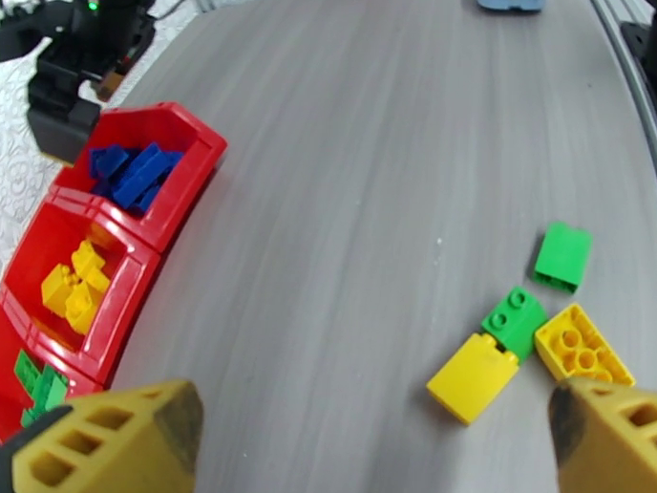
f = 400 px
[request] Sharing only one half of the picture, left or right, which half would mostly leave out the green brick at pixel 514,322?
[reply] left
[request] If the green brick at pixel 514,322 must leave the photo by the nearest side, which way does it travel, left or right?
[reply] right
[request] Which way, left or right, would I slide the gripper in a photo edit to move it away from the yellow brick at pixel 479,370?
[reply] left
